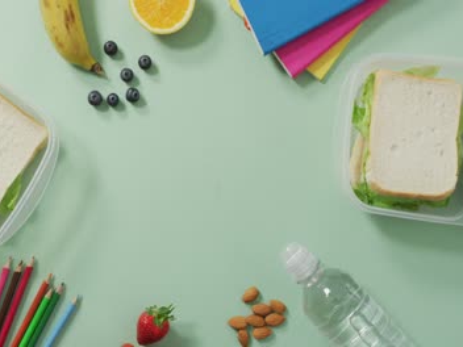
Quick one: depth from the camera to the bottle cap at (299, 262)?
Measured from the camera, the bottle cap at (299, 262) is 39.6in away.
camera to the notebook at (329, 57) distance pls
Measured from the camera, the notebook at (329, 57) is 41.3in away.
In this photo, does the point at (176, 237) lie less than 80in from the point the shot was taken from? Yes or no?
yes
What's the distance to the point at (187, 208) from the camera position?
Seen from the camera, the point at (187, 208) lies at a depth of 41.7in.
